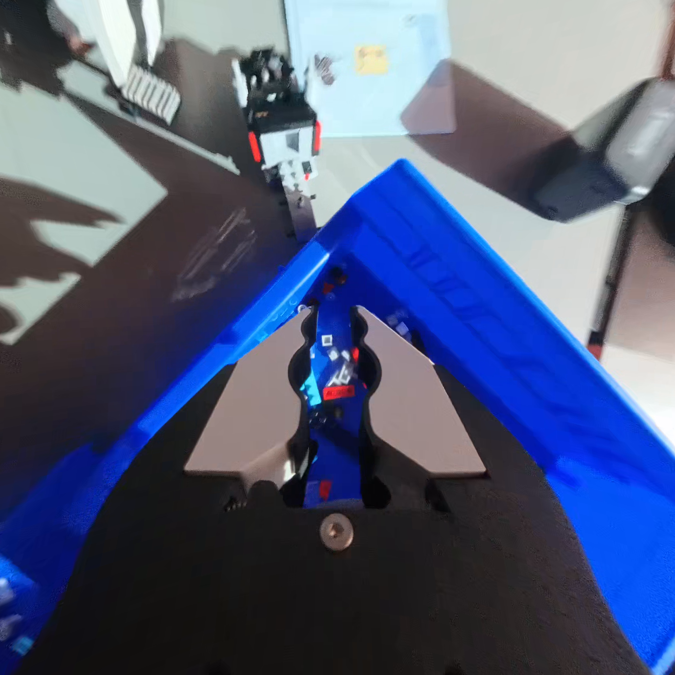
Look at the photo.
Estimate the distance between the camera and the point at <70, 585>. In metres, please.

The distance from the camera to the point at <70, 585> is 0.047m.

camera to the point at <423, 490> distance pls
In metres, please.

Measured from the camera, the point at <423, 490> is 0.063m away.

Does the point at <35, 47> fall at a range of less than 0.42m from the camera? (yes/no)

Yes.

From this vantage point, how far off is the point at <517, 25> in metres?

From the lens, the point at <517, 25> is about 0.239m away.

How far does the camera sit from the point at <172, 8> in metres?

From the lens, the point at <172, 8> is about 0.206m away.

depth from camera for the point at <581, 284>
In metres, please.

The camera depth at the point at <581, 284> is 0.255m.

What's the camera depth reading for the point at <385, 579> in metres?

The point at <385, 579> appears at a camera distance of 0.045m.

